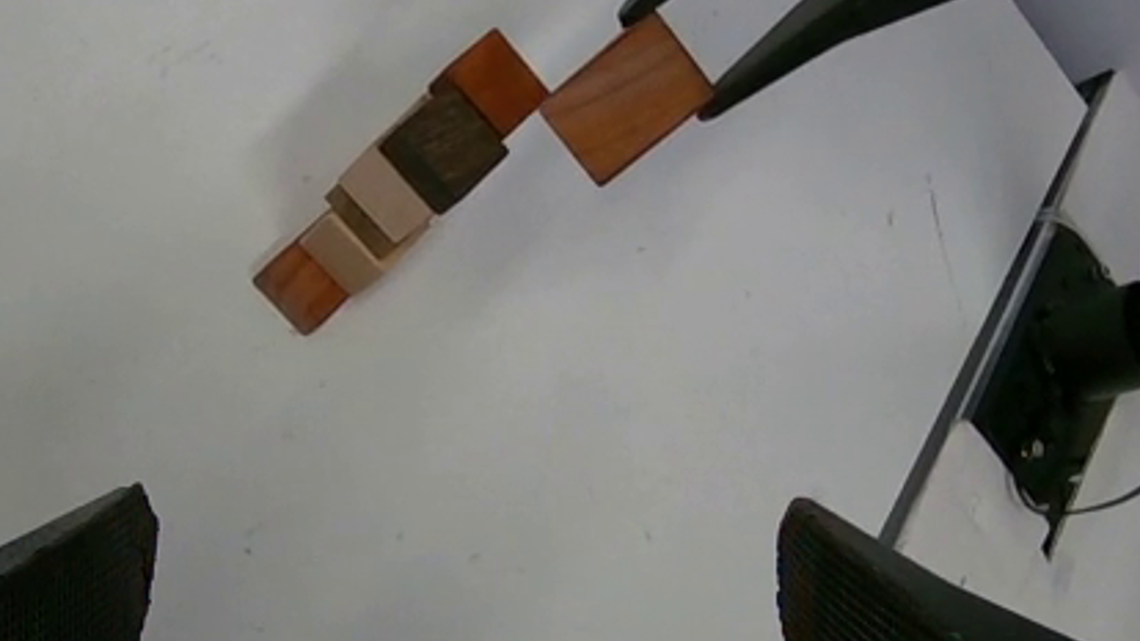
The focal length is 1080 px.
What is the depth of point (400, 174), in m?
0.34
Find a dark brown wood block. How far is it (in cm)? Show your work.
Location: (441, 147)
Edges: (409, 181), (479, 115)
Span in pixels = sqrt((479 - 409)^2 + (181 - 115)^2) = 96 px
Actual span ≈ 3.2 cm
Distance = focal length * actual span / span in pixels = 1080 * 3.2 / 96 = 36.0 cm
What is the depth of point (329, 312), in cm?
40.7
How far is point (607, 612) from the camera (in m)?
0.45
